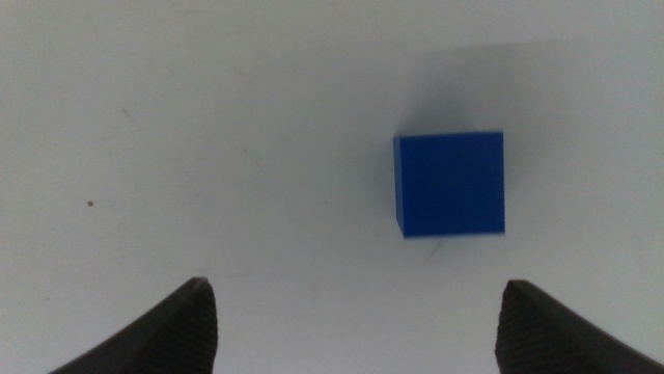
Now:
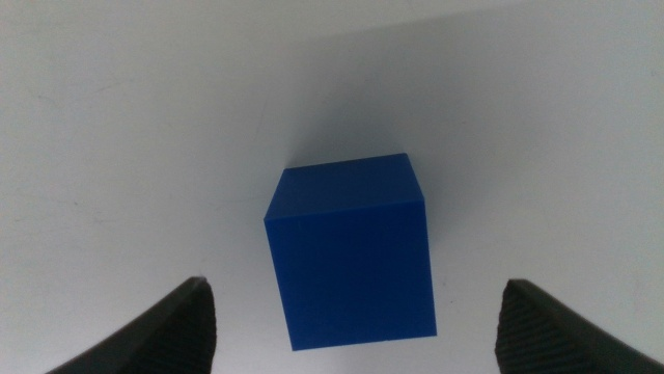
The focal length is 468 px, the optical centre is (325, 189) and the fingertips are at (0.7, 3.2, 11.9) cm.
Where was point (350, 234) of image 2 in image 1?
[452, 154]
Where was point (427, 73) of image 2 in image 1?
[495, 80]
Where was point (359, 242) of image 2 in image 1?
[458, 160]
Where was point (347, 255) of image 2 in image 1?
[449, 169]
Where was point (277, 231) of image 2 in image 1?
[406, 147]
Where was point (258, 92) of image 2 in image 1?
[382, 83]
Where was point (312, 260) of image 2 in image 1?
[426, 170]
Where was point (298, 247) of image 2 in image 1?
[418, 160]
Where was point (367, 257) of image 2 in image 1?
[462, 172]
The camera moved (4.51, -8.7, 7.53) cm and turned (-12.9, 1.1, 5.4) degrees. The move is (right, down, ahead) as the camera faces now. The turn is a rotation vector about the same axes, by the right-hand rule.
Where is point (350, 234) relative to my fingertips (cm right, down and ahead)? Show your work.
Same point in image 1: (452, 154)
Lens distortion: small
With the camera's turn undone = (452, 154) rotated by (12.9, -1.1, -5.4) degrees = (439, 33)
Shift in y = 33 - 234 = -201 px
Pixels from centre = 33 - 189 = -156 px
Depth = (focal length * move down - pixels from centre * move ahead) / shift = (468 * (-8.7) - (-156) * 7.53) / (-201) = (-4071.6 - (-1174.68)) / (-201) = -2896.92 / (-201) = 14.4 cm
Right of the camera = (x - centre x) * depth / focal length = (350 - 325) * 14.4 / 468 = 0.8 cm
Down from the camera = (y - centre y) * depth / focal length = (234 - 189) * 14.4 / 468 = 1.4 cm
Offset = (right, down, depth) - fingertips = (0.8, 1.4, 14.4) - (0.7, 3.2, 11.9) = (0.1, -1.8, 2.5) cm
Between the fingers? no
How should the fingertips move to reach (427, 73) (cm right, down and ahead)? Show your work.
Same point in image 1: (495, 80)
Lens distortion: small
With the camera's turn undone = (495, 80) rotated by (12.9, -1.1, -5.4) degrees = (482, -55)
Shift in y = -55 - 73 = -128 px
Pixels from centre = -55 - 189 = -244 px
Depth = (focal length * move down - pixels from centre * move ahead) / shift = (468 * (-8.7) - (-244) * 7.53) / (-128) = (-4071.6 - (-1837.32)) / (-128) = -2234.28 / (-128) = 17.5 cm
Right of the camera = (x - centre x) * depth / focal length = (427 - 325) * 17.5 / 468 = 3.8 cm
Down from the camera = (y - centre y) * depth / focal length = (73 - 189) * 17.5 / 468 = -4.3 cm
Offset = (right, down, depth) - fingertips = (3.8, -4.3, 17.5) - (0.7, 3.2, 11.9) = (3.1, -7.5, 5.6) cm
Between the fingers? no
